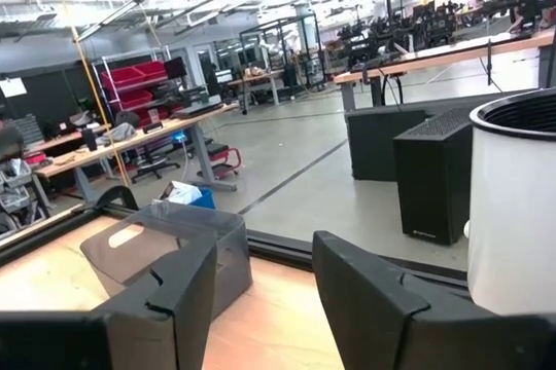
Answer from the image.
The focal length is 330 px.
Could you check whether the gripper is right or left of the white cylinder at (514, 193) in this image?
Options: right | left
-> left
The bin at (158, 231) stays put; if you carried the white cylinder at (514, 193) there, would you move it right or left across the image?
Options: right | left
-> left
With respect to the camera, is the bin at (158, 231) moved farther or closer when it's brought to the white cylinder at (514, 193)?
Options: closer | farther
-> closer
